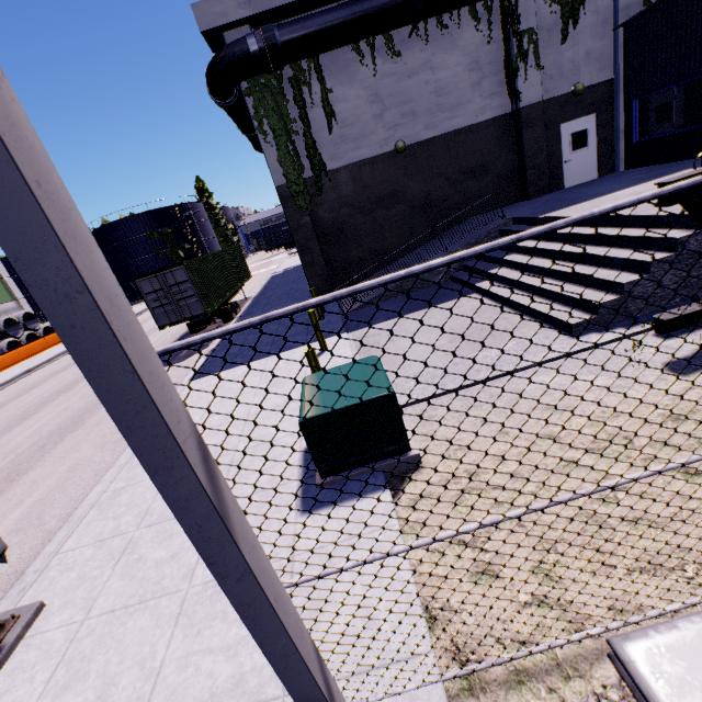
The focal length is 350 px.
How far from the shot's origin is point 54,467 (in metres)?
8.60

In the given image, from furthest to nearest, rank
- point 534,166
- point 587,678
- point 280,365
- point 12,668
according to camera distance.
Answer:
1. point 534,166
2. point 280,365
3. point 12,668
4. point 587,678

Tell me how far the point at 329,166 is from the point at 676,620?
613 inches

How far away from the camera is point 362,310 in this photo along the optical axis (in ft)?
41.0

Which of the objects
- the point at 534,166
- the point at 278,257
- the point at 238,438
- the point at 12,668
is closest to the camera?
the point at 12,668

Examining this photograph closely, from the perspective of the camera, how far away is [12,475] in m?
8.91

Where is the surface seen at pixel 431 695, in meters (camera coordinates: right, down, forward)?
(0.58, 2.49, 2.54)

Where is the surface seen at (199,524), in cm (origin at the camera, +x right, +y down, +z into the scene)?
(-65, 74, 150)

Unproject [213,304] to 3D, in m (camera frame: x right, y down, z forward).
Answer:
(-6.46, -2.19, 16.48)

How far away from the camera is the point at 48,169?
1.12 m

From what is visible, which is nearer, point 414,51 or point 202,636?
point 202,636

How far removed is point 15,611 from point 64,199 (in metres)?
5.77

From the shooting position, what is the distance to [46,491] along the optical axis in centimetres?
760

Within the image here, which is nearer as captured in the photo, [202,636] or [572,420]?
[202,636]

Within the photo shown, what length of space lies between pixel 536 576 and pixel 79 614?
16.5 ft

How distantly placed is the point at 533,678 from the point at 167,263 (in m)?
65.2

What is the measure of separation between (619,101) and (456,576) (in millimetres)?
18720

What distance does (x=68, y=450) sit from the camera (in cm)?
934

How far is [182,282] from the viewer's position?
14820 millimetres

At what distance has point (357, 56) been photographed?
13.0m

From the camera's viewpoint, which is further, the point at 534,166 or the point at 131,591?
the point at 534,166

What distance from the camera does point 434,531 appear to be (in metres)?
3.89

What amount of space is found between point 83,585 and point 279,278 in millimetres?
25686
